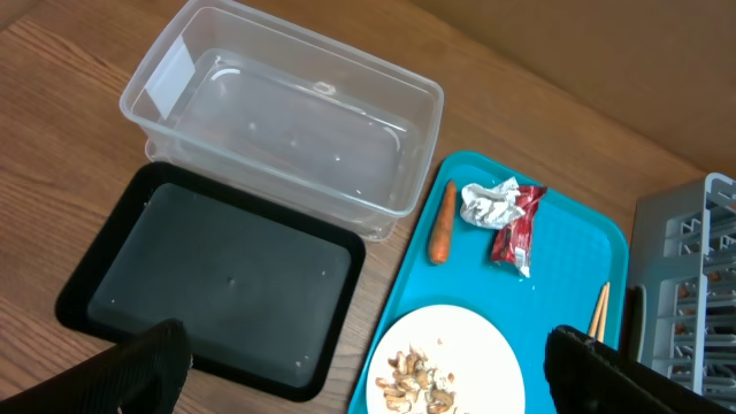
- Where in the image do you see the black tray, and how far from the camera (in inches)?
= (220, 276), 16.6 in
